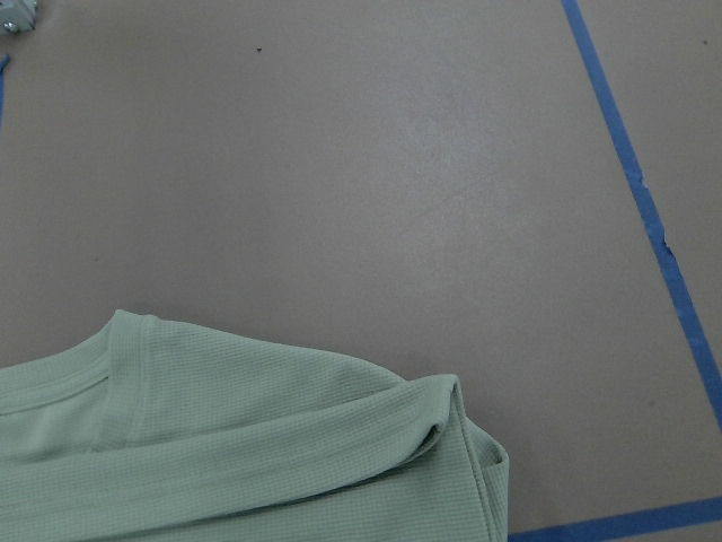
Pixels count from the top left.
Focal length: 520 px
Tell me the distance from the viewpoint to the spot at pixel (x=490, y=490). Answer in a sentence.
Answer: Seen from the camera, the spot at pixel (x=490, y=490) lies at a depth of 25.8 cm.
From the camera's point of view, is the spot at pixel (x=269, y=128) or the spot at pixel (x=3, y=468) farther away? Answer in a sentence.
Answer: When the spot at pixel (x=3, y=468) and the spot at pixel (x=269, y=128) are compared by camera distance, the farther is the spot at pixel (x=269, y=128).
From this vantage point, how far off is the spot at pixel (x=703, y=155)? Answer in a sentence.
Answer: The spot at pixel (x=703, y=155) is at a depth of 31.3 cm.
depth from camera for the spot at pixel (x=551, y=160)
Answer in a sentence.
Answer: In camera coordinates, the spot at pixel (x=551, y=160) has a depth of 31.7 cm.
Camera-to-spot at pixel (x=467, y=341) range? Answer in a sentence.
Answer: From where the picture was taken, the spot at pixel (x=467, y=341) is about 28.3 cm away.
